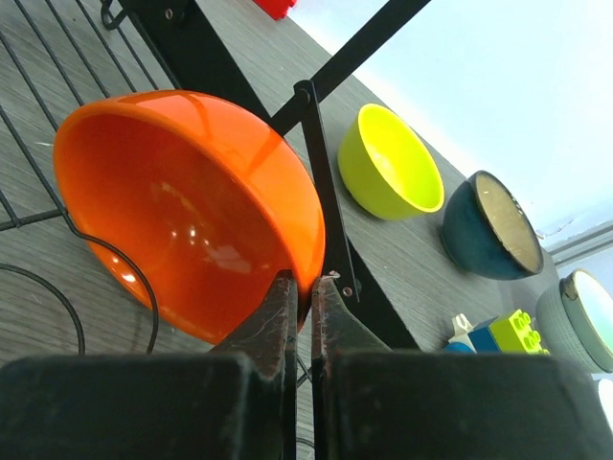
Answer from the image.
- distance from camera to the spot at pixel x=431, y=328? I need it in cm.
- 36.3 centimeters.
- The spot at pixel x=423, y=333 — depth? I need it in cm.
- 35.1 centimeters.
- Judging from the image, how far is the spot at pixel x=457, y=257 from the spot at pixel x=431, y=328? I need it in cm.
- 10.4 centimeters.
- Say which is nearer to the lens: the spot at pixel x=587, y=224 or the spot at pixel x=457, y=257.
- The spot at pixel x=457, y=257.
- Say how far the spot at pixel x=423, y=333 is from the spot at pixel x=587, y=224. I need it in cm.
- 50.1 centimeters.
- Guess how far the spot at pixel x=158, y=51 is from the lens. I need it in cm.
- 25.9 centimeters.
